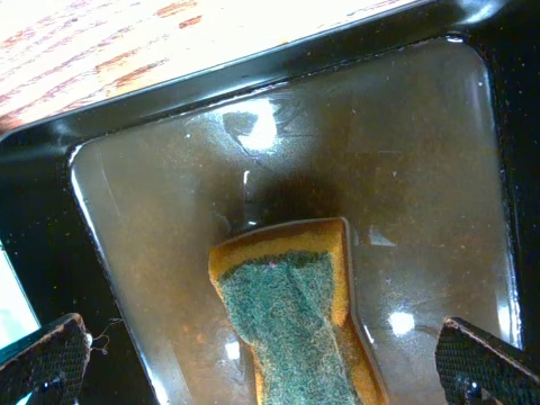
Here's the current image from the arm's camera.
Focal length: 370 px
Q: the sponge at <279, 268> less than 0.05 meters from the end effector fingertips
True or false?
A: True
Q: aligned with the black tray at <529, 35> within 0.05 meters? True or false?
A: False
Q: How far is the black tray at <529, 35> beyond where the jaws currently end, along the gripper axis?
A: Counting only the direction the gripper points, the black tray at <529, 35> is ahead of the jaw tips by 0.043 meters.
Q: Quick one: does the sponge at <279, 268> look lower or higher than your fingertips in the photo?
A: In the photo, the sponge at <279, 268> appears higher than the fingertips.
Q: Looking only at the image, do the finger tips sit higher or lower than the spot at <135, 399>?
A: In the image, the finger tips appear higher than the spot at <135, 399>.
